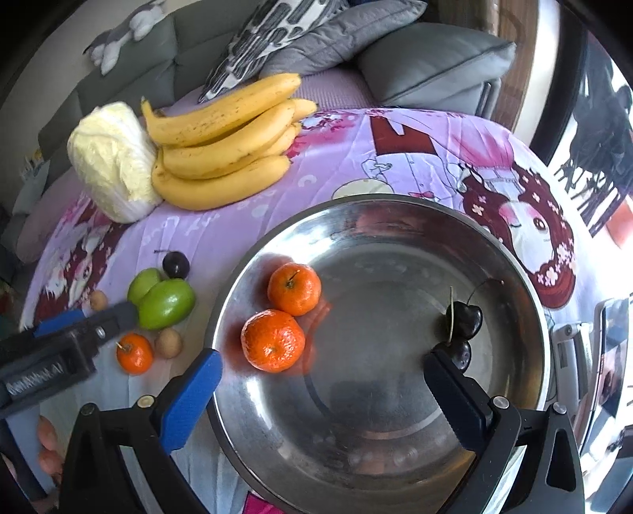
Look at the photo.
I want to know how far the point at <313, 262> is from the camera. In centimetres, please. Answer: It's about 19.2 centimetres away.
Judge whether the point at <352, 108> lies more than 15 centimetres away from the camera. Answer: yes
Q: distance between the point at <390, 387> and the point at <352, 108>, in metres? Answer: They're about 0.420 metres apart.
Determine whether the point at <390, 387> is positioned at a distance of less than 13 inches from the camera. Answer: yes
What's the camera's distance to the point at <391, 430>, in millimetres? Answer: The depth is 132 millimetres.
